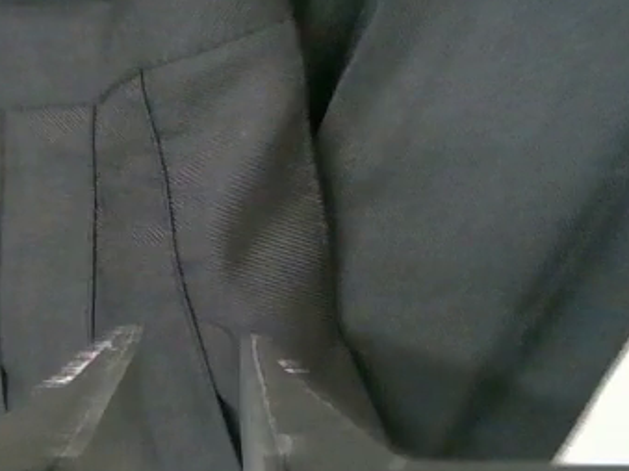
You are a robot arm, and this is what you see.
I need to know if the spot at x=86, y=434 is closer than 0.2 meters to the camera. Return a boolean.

true

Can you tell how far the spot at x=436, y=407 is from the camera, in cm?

roughly 21.3 centimeters

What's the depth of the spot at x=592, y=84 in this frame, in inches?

roughly 7.4 inches

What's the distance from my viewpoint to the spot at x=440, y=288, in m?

roughly 0.209 meters

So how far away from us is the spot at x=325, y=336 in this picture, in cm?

roughly 20.3 centimeters

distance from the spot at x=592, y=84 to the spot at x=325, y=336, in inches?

roughly 3.7 inches

